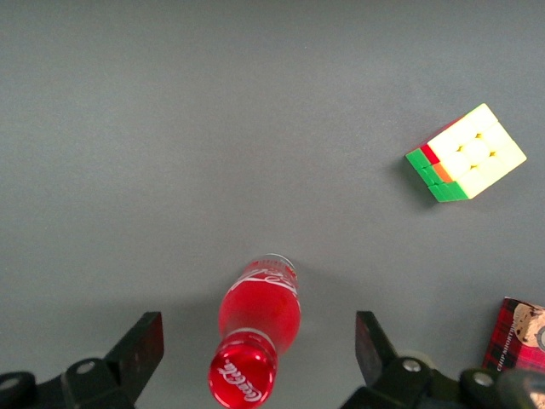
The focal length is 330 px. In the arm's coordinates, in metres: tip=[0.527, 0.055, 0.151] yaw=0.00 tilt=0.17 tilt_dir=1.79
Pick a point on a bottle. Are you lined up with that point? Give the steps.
Bottle: pixel (260, 310)
Spot straight below the gripper: (260, 303)
Gap right in the picture ≈ 0.000 m
Gap up in the picture ≈ -0.003 m
Picture right, in the arm's axes = (cos(yaw), sin(yaw)) = (cos(0.00), sin(0.00)) = (1.000, 0.000)
Picture up, in the arm's axes = (-sin(yaw), cos(yaw)) = (0.000, 1.000)
Move = gap right · picture right + gap up · picture up = 0.000 · (1.000, 0.000) + (-0.003) · (0.000, 1.000) = (0.000, -0.003) m
New position = tip + move = (0.527, 0.055) + (0.000, -0.003) = (0.527, 0.052) m
Length of the move = √(0.000² + (-0.003)²) = 0.003 m
Lined up (within 0.02 m)? 0.003 < 0.02, so yes
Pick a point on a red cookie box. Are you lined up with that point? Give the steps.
Red cookie box: pixel (517, 341)
Spot straight below the gripper: (260, 303)
Gap right in the picture ≈ 0.207 m
Gap up in the picture ≈ -0.061 m
Picture right, in the arm's axes = (cos(yaw), sin(yaw)) = (cos(0.00), sin(0.00)) = (1.000, 0.000)
Picture up, in the arm's axes = (-sin(yaw), cos(yaw)) = (0.000, 1.000)
Move = gap right · picture right + gap up · picture up = 0.207 · (1.000, 0.000) + (-0.061) · (0.000, 1.000) = (0.207, -0.061) m
New position = tip + move = (0.527, 0.055) + (0.207, -0.061) = (0.734, -0.006) m
Length of the move = √(0.207² + (-0.061)²) = 0.216 m
Lined up (within 0.02 m)? 0.216 ≥ 0.02, so no
